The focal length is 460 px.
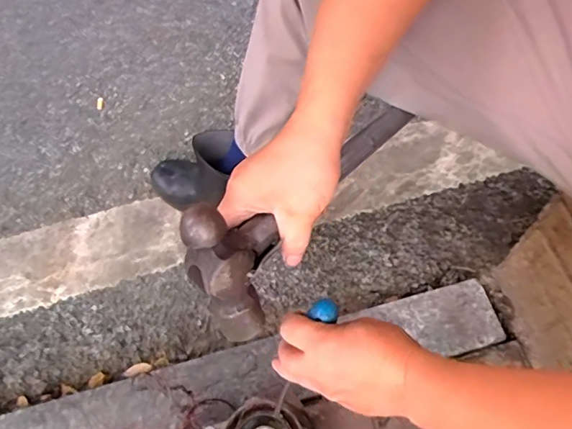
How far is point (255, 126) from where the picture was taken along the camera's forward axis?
2.018 ft

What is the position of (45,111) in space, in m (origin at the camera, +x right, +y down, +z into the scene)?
(-0.515, -0.220, 0.996)

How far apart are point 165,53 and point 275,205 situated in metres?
0.847

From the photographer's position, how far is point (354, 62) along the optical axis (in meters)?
0.345

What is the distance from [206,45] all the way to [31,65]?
0.403 metres

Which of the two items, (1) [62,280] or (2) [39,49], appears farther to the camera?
(2) [39,49]

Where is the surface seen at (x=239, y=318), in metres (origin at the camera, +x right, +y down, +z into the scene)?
(-0.036, 0.081, 0.360)

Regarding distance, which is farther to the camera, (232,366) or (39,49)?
(39,49)

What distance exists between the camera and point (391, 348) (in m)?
0.365

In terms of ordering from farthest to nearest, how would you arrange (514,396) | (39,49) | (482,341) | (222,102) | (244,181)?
(39,49) > (222,102) > (482,341) > (244,181) > (514,396)

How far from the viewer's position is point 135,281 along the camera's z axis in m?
0.792

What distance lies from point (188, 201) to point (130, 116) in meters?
0.292

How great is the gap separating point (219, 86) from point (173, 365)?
1.902ft

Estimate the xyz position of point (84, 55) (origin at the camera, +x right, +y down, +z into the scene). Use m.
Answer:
(-0.465, -0.367, 1.074)

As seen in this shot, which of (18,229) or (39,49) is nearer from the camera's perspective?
(18,229)

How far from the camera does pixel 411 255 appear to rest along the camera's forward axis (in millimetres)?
773

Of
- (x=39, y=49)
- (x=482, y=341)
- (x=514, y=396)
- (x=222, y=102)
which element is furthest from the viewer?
(x=39, y=49)

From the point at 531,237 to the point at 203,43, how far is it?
0.812m

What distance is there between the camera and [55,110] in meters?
0.991

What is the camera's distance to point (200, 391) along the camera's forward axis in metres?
0.676

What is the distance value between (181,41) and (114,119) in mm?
255

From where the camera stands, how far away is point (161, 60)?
1052 millimetres

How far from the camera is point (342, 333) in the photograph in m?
0.382
